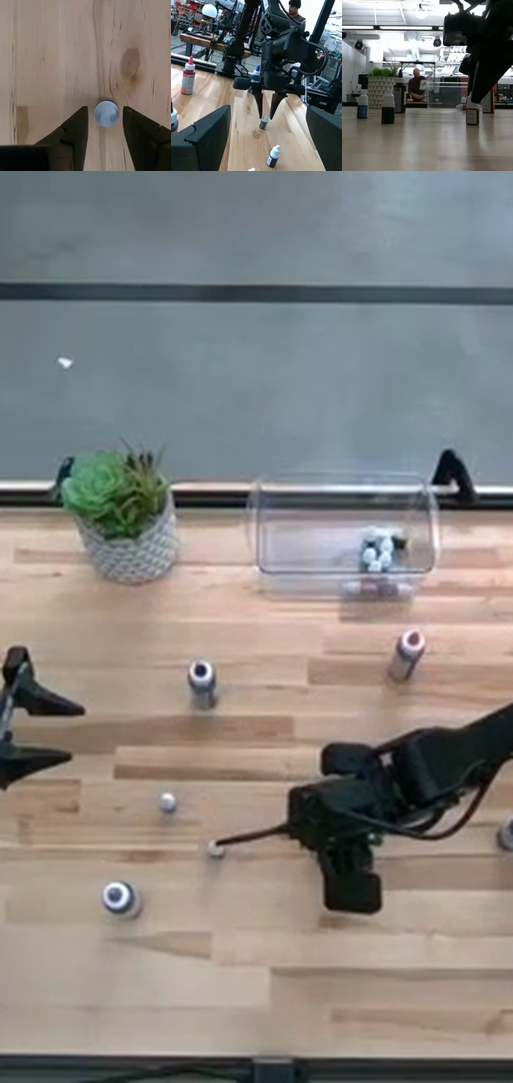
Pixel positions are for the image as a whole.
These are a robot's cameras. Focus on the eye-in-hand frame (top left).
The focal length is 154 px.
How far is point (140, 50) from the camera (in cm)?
13.7
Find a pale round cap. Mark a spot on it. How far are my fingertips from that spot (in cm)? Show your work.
Where the fingertips would meet: pixel (105, 112), depth: about 10.9 cm
Pale round cap: pixel (107, 113), depth: about 9.8 cm
Ahead = object depth - fingertip depth = 9.8 - 10.9 = -1.1 cm
Right of the fingertips: about 0.0 cm
Down from the fingertips: about -0.1 cm
Total distance = sqrt(ahead^2 + right^2 + down^2) = sqrt((-1.1)^2 + 0.0^2 + (-0.1)^2) = 1.1 cm
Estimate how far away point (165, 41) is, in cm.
13.4
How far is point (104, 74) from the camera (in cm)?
14.0
